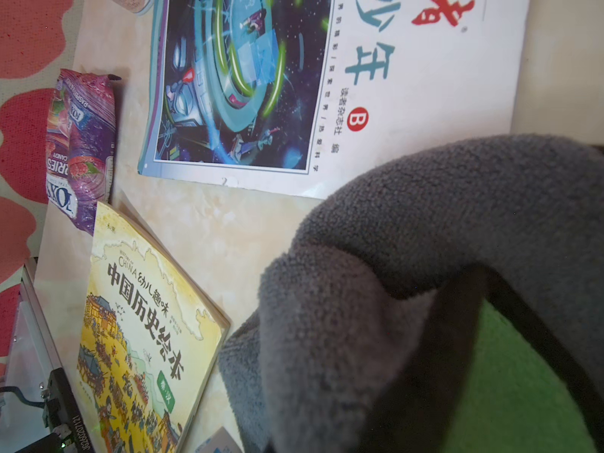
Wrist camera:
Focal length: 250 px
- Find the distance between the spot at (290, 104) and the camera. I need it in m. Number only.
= 0.141
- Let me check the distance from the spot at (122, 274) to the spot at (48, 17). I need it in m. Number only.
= 0.348
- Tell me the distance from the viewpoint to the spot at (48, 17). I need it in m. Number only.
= 0.352
